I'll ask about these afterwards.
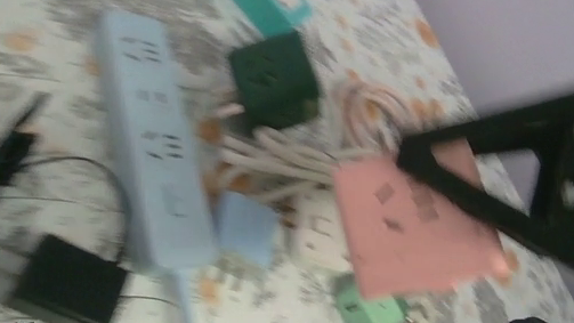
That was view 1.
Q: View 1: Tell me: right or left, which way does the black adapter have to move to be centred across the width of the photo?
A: right
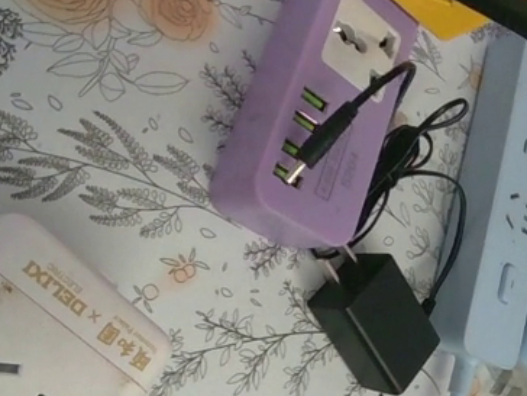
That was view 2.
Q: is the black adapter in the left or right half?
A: right
